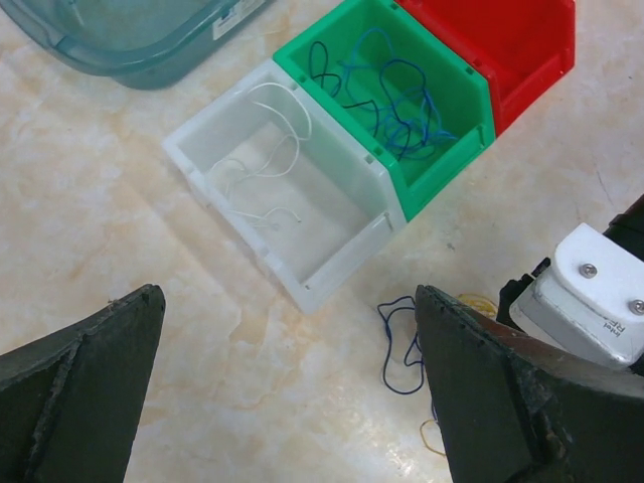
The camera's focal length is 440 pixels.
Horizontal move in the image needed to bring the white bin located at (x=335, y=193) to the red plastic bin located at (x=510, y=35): right.
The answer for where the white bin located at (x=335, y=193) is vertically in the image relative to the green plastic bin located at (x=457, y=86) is down.
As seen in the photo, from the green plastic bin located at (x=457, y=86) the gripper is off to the left.
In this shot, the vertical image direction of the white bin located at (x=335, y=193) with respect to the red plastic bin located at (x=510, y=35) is down.
